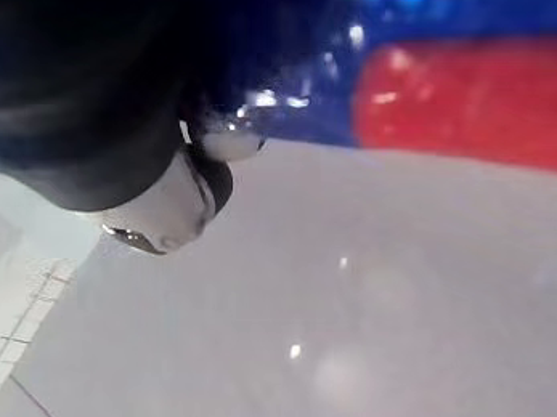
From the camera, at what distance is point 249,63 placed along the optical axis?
7.9 centimetres

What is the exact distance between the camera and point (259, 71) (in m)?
0.08

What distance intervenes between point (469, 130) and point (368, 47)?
0.062 feet

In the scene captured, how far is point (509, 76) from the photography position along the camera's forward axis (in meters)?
0.07

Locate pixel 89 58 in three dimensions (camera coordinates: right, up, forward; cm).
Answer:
(-2.5, 2.0, 6.2)

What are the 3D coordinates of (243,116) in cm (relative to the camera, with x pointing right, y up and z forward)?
(-0.7, 1.7, 8.7)

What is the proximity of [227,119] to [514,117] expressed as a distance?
4.6 cm

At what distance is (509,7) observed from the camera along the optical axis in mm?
67

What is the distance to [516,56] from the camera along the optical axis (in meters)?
0.07

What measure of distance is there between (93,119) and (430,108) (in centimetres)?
5.0

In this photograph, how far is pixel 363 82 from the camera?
75 mm

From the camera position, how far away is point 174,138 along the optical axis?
8.9 centimetres

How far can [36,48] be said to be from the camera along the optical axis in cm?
5.7

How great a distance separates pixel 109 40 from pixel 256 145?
0.04 m

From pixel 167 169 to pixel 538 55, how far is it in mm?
62

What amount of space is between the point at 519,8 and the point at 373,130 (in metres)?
0.02

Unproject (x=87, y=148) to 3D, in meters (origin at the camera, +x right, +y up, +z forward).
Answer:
(-0.031, 0.010, 0.076)

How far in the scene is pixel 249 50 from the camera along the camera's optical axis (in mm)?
78
